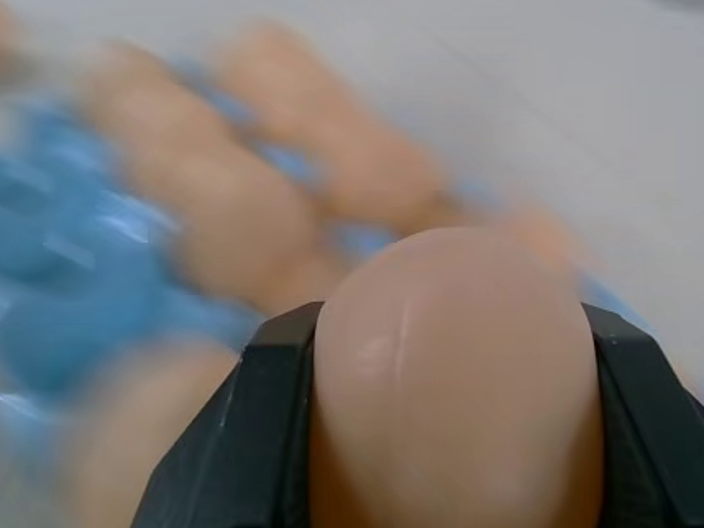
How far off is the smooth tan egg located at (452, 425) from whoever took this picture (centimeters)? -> Maybe 6.5 cm.
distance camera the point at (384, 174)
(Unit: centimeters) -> Around 21.6 cm.
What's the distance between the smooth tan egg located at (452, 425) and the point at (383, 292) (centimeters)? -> Close to 1.7 cm.
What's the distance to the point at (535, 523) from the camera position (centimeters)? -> Somewhere near 6.5 cm.
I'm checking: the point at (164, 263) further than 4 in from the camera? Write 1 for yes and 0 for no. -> 1
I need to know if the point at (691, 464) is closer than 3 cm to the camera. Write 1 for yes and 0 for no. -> 0
